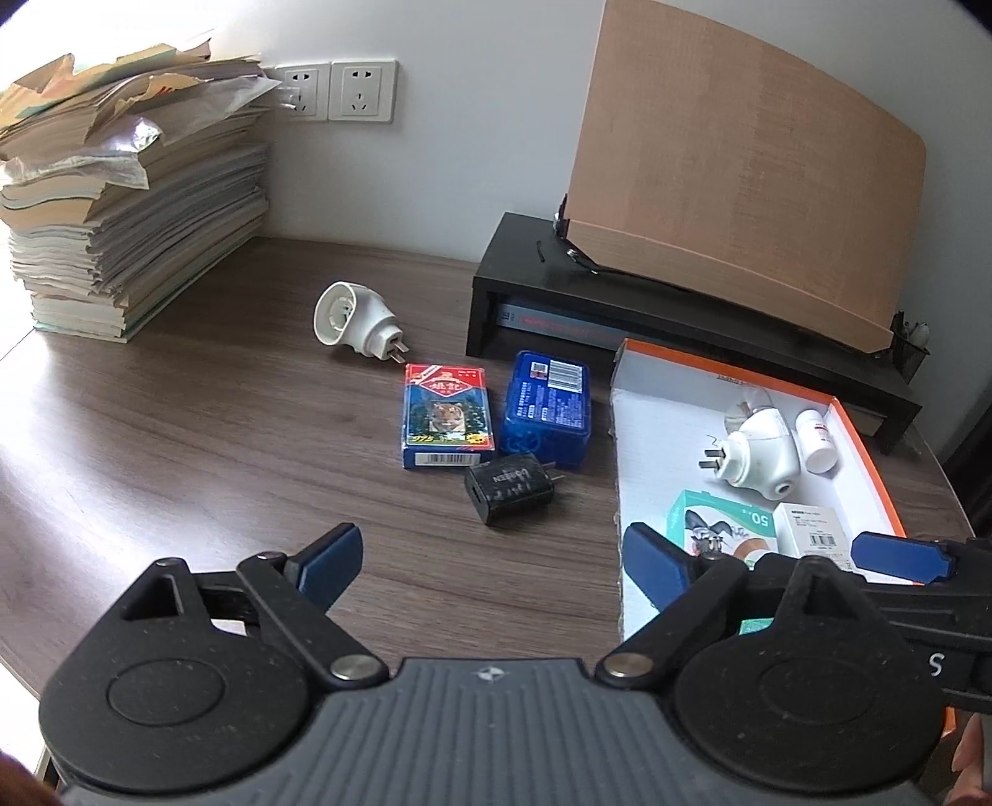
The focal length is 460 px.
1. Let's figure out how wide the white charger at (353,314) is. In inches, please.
2.0 in
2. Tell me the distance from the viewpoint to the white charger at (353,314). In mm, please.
342 mm
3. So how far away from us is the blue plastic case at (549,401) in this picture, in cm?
31.6 cm
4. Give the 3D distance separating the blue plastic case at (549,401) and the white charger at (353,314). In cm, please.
16.5 cm
